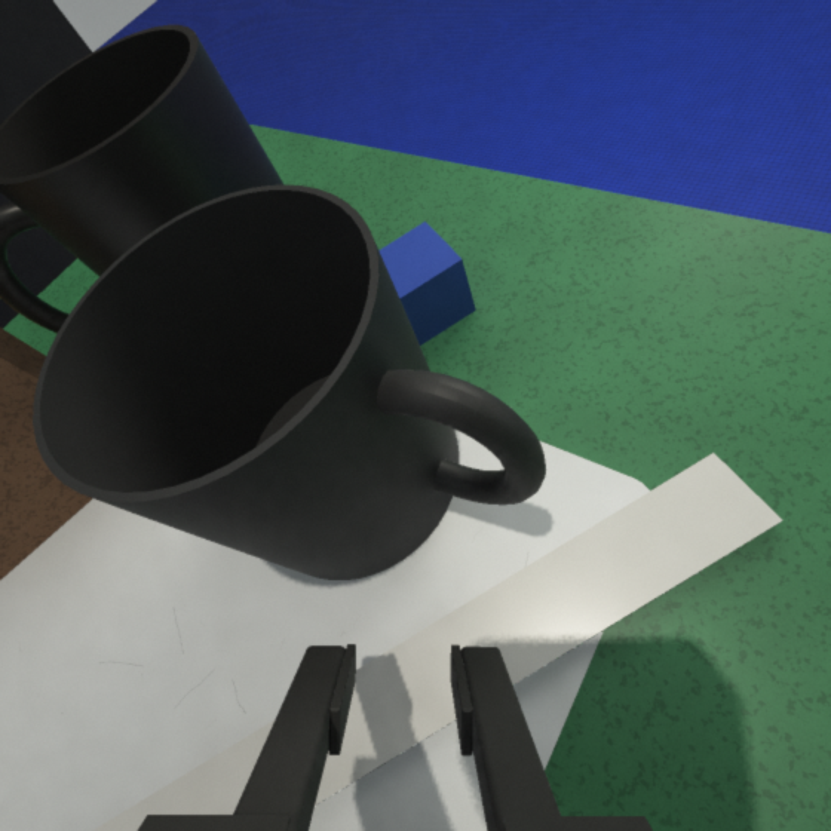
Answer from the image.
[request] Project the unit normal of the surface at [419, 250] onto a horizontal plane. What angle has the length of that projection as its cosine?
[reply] Around 90 degrees
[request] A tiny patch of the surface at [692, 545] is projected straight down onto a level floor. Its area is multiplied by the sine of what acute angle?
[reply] Around 90 degrees
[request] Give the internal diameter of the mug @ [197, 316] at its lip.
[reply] Around 0.084 metres
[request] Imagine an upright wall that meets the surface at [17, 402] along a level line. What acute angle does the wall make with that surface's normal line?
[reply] Around 90 degrees
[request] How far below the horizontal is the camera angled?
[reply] Around 57 degrees
